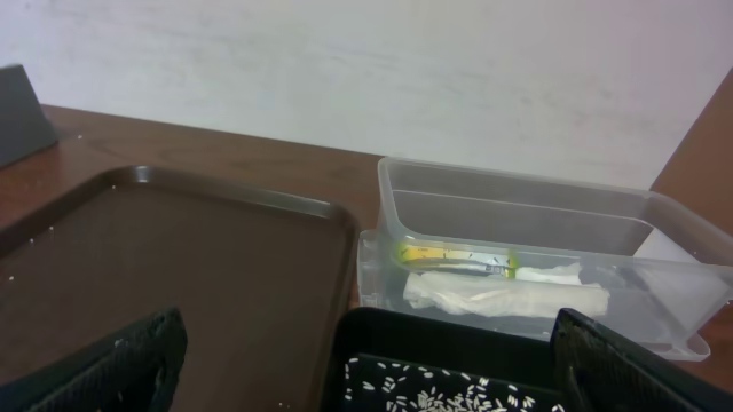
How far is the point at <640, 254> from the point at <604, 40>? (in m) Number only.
0.321

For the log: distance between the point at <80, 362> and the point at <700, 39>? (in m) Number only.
0.761

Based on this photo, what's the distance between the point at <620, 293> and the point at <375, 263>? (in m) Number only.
0.218

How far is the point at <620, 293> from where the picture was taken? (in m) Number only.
0.325

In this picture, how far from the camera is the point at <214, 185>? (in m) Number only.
0.432

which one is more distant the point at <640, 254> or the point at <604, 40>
point at <604, 40>

